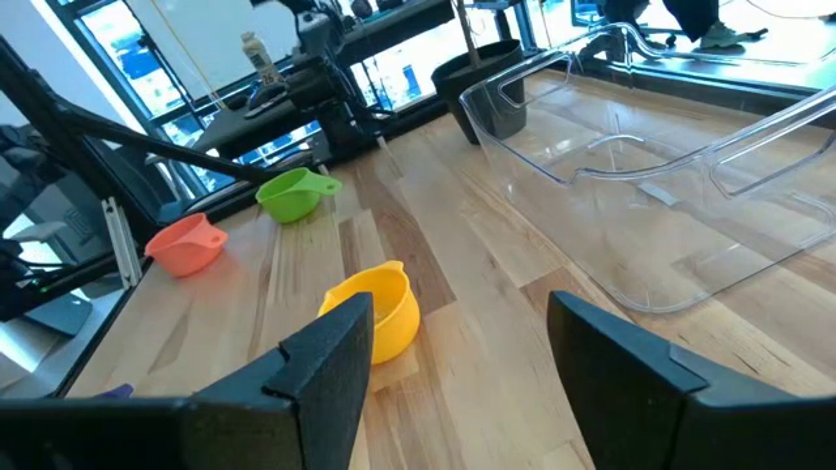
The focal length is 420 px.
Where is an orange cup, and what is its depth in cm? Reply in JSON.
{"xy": [187, 246], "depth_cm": 55.1}
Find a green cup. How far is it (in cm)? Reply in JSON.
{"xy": [289, 195], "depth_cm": 55.0}
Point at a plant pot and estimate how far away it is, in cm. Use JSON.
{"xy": [457, 77], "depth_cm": 49.8}
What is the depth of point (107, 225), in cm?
67.1
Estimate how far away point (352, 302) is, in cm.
9.7
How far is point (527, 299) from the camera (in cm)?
30.2
